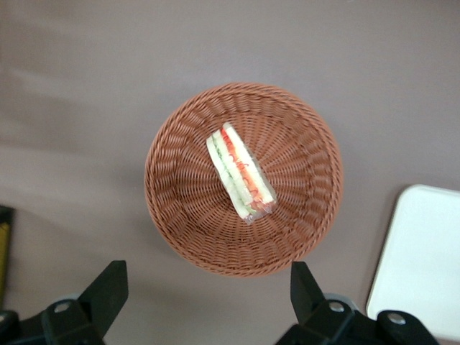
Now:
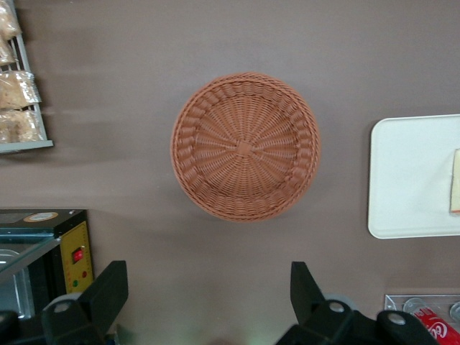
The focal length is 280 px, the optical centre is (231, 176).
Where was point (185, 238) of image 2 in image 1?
[139, 274]
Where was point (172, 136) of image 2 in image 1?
[154, 143]
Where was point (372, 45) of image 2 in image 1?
[425, 95]
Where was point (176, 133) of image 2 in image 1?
[160, 140]
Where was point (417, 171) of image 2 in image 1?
[439, 255]
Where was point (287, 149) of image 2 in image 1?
[295, 194]
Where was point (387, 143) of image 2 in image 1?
[413, 214]
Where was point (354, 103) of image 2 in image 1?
[387, 158]
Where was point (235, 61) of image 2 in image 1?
[257, 68]
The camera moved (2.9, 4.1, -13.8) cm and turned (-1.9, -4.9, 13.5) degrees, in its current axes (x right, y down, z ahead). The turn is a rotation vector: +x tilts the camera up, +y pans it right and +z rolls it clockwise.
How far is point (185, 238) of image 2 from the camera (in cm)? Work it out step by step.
In image 1: (139, 274)
Lens distortion: small
Corrected for the turn = (139, 274) rotated by (1.9, 4.9, -13.5) degrees = (189, 277)
Shift in y = 277 − 238 = 39 px
Pixels from centre = 277 − 176 = 101 px
Depth = (focal length × move down − pixels from centre × move ahead) / shift = (280 × 4.1 − 101 × (-13.8)) / 39 = (1148 − (-1393.8)) / 39 = 2541.8 / 39 = 65.2 cm
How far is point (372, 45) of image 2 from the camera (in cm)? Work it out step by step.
In image 1: (425, 95)
Lens distortion: small
Corrected for the turn = (425, 95) rotated by (1.9, 4.9, -13.5) degrees = (437, 30)
Shift in x = 437 − 372 = 65 px
Pixels from centre = 437 − 231 = 206 px
Depth = (focal length × move right − pixels from centre × move ahead) / shift = (280 × 2.9 − 206 × (-13.8)) / 65 = (812 − (-2842.8)) / 65 = 3654.8 / 65 = 56.2 cm
